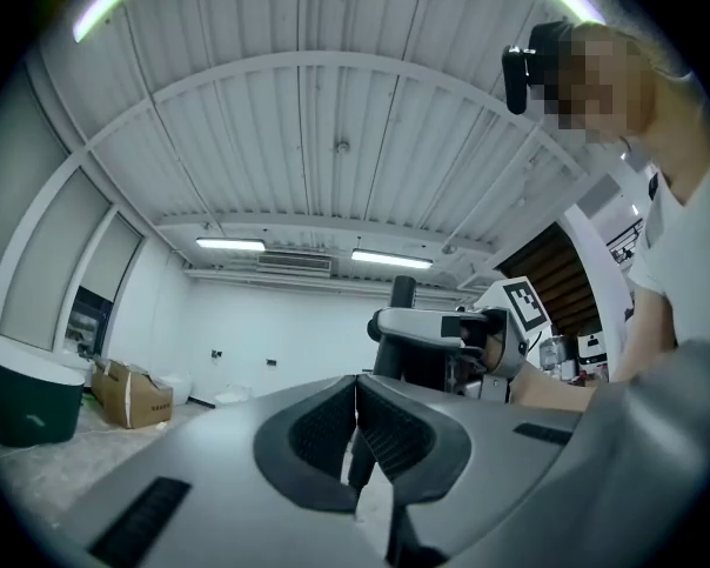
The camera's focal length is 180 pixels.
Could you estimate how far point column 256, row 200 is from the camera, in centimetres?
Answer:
198.0 cm
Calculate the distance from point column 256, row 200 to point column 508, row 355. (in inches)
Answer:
101.4 in
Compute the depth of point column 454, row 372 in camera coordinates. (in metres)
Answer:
0.149 m
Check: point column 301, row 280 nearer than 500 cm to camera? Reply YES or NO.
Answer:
YES
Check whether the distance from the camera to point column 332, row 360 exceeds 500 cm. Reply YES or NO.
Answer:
NO
